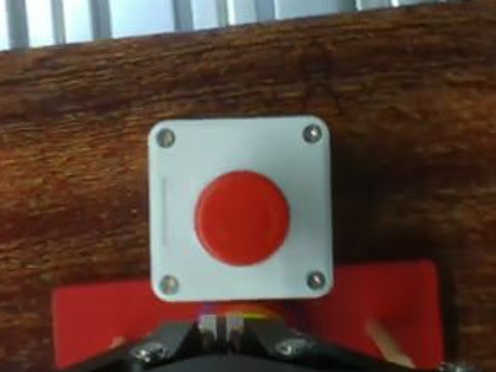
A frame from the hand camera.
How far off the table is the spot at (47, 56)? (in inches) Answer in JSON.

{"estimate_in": 0.0}

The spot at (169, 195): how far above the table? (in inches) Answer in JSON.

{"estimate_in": 2.7}

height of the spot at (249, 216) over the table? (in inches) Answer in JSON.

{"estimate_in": 3.8}

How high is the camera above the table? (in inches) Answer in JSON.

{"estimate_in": 14.5}

